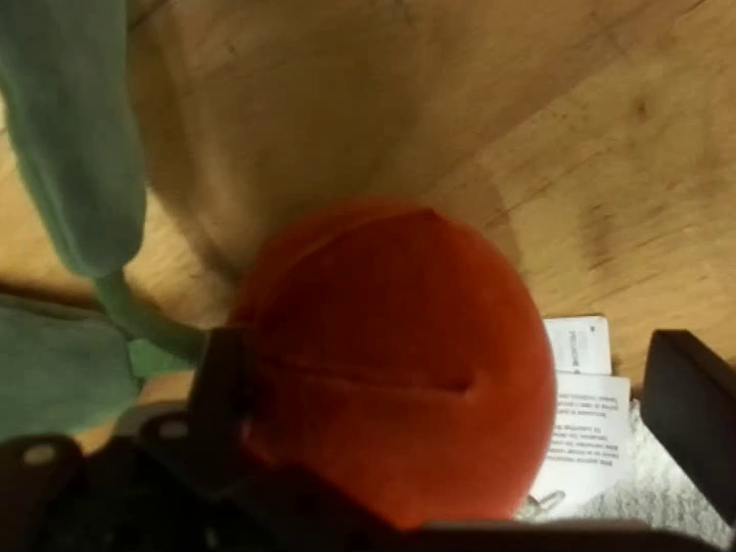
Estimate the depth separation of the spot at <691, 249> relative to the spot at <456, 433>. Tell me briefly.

Something like 53 millimeters.

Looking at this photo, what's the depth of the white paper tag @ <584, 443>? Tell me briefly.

Its depth is about 219 millimeters.

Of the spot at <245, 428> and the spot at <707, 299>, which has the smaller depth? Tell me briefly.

Pretty sure it's the spot at <245, 428>.

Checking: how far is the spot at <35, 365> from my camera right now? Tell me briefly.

Approximately 203 millimeters.

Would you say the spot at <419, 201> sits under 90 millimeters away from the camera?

Nope

